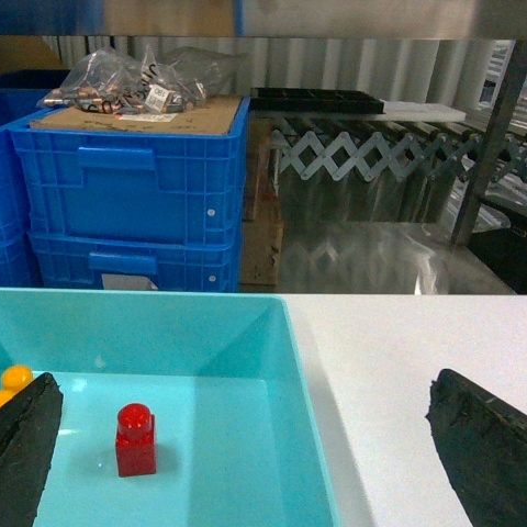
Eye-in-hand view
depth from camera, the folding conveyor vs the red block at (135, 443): farther
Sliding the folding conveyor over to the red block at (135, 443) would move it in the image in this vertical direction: down.
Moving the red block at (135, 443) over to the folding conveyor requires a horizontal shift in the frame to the right.
